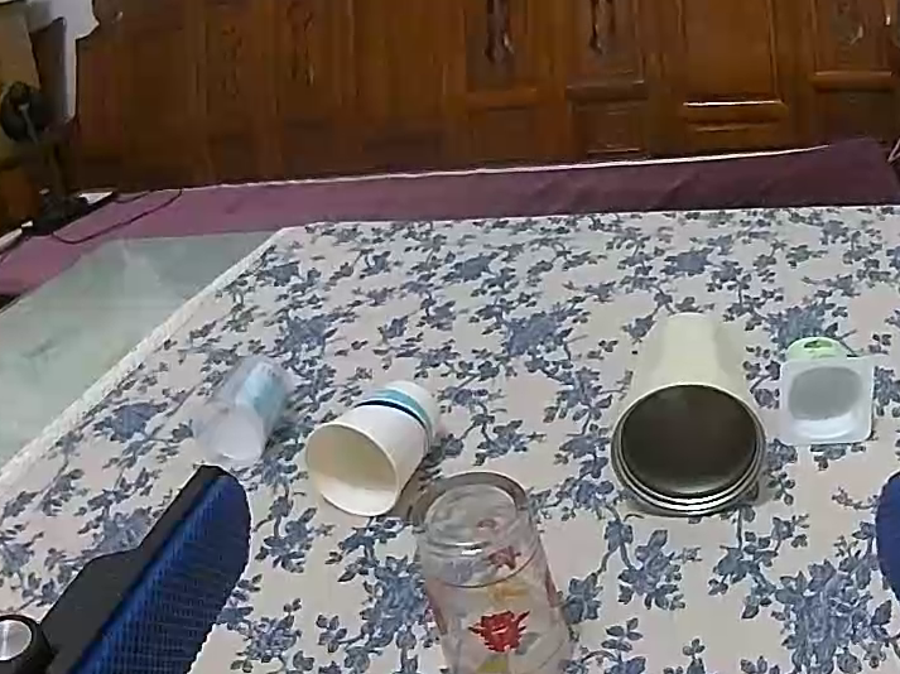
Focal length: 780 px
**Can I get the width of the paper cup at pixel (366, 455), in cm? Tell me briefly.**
Probably around 6.0 cm.

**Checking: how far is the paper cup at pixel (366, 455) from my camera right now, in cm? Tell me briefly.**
Roughly 46.5 cm from the viewpoint.

